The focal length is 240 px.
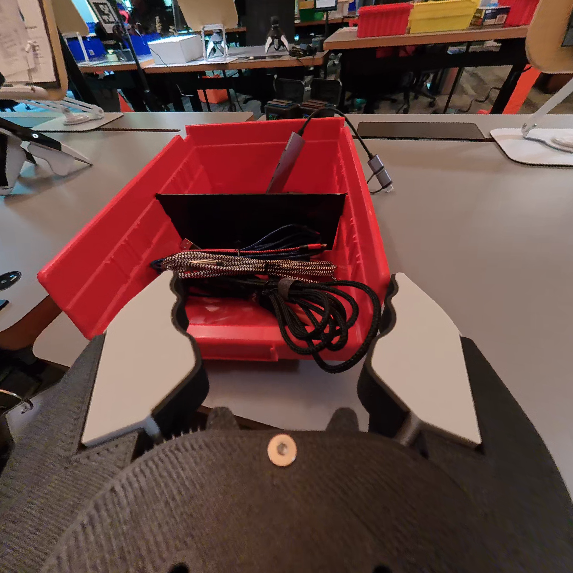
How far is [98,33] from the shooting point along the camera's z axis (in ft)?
7.891

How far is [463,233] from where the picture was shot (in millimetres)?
305

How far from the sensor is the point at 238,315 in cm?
23.4

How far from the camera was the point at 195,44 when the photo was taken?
160.7 cm

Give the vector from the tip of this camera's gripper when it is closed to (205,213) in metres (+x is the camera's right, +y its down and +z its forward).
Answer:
(-0.085, -0.068, 0.114)

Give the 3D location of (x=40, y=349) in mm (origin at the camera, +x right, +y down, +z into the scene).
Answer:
(-238, 61, 233)

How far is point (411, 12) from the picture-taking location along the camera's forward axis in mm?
1225

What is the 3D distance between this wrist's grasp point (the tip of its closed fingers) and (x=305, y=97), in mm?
2582

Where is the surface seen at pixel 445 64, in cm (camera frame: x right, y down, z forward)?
(91.1, -127.6, 138.1)

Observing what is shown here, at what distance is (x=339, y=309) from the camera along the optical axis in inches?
6.57

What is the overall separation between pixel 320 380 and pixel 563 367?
0.636 ft

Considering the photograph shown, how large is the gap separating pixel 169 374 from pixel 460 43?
2156 millimetres

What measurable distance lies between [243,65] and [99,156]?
1396mm

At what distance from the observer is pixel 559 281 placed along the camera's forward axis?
0.247 m

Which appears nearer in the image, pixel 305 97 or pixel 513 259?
pixel 513 259

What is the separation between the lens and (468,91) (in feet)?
10.474

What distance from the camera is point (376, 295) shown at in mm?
133

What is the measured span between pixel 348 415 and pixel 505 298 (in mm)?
271

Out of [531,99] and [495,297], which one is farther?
[531,99]

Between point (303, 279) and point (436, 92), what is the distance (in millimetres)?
4457

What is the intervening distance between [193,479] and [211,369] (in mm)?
176

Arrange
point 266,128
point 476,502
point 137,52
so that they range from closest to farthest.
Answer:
point 476,502 → point 266,128 → point 137,52

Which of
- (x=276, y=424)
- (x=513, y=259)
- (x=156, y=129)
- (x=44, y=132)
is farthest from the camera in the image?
(x=44, y=132)

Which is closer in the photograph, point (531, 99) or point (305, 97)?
point (305, 97)

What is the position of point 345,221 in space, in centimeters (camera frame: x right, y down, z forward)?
(5.6, -6.1, 22.7)

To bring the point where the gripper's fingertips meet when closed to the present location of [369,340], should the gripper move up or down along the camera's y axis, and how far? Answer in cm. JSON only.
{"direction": "down", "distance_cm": 3.9}

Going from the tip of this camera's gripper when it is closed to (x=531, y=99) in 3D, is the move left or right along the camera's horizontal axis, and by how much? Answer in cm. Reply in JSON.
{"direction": "right", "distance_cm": 287.9}
